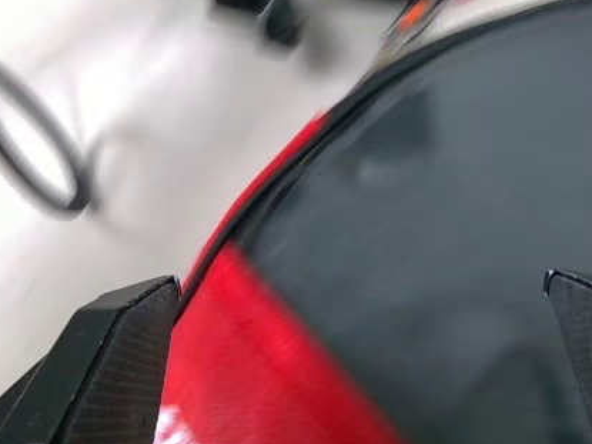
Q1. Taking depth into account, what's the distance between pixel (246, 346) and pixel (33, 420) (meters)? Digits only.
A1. 0.089

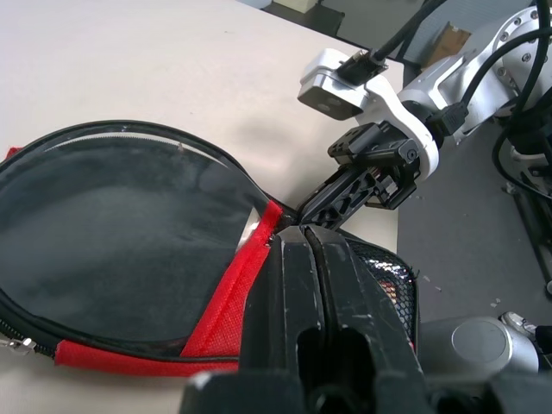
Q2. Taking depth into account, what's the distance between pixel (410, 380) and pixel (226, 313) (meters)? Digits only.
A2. 0.145

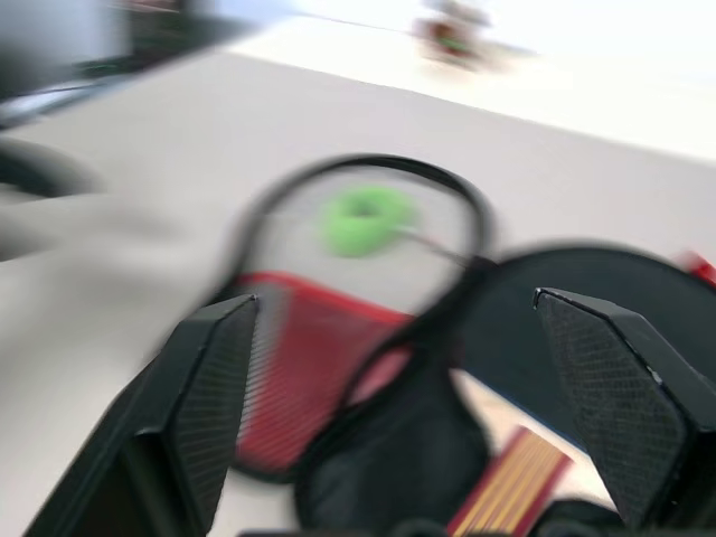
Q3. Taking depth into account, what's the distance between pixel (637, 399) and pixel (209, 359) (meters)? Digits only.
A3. 0.070

